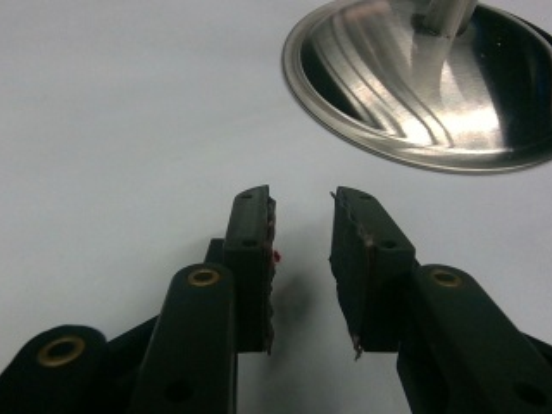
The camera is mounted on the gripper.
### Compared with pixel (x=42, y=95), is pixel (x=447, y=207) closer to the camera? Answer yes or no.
yes

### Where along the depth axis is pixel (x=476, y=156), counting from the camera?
about 14.8 cm

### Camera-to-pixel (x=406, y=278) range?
about 7.1 cm

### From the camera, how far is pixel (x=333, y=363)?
about 10.5 cm

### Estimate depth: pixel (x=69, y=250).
about 12.4 cm

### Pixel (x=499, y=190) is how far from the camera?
about 14.2 cm

